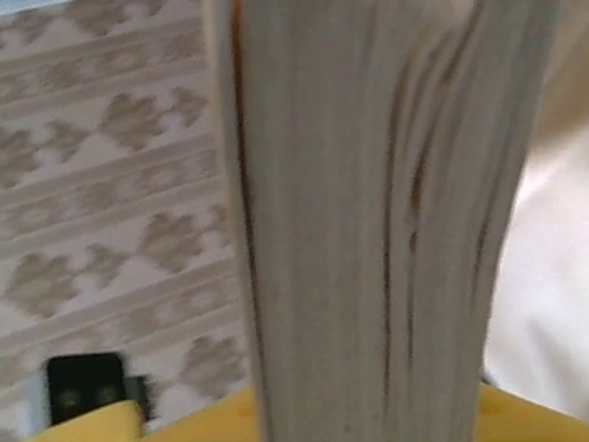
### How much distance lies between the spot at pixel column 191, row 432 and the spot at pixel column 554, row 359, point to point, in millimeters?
256 millimeters

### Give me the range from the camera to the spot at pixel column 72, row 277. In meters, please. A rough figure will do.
0.71 meters

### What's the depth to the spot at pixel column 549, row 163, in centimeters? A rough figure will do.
23 centimeters

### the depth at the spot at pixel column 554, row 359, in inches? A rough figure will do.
12 inches

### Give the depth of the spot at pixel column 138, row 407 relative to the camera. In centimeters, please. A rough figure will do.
24 centimeters

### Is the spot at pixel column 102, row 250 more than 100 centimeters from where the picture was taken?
nope

